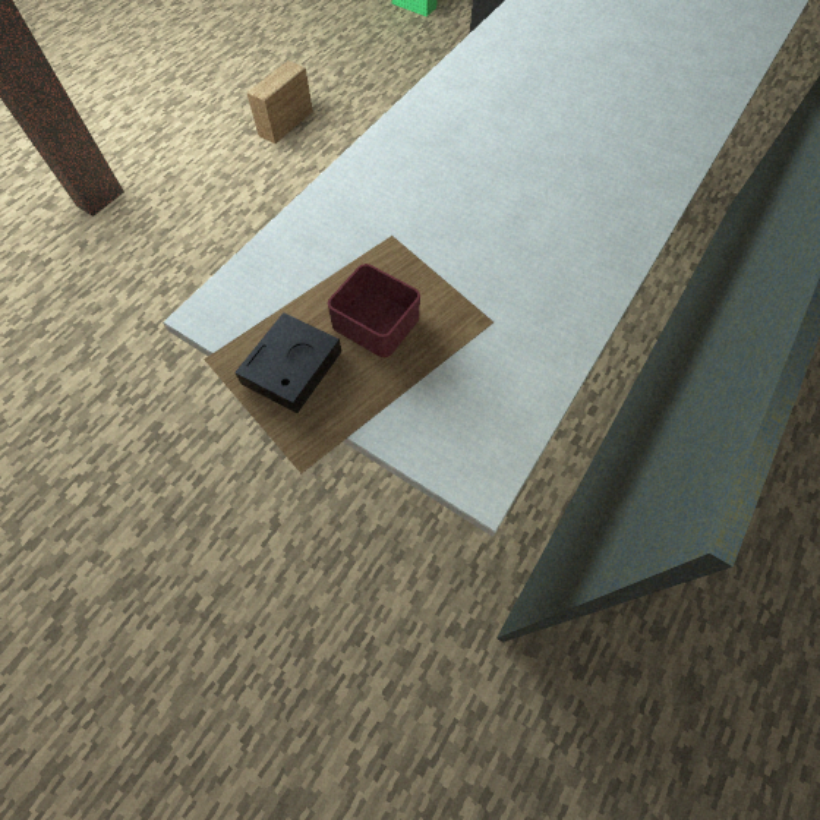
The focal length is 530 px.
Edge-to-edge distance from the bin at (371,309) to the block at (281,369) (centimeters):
2.7
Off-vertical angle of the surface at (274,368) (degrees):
90
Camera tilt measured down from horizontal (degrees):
63
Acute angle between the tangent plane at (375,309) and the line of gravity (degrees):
90
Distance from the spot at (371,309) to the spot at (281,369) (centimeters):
20.1
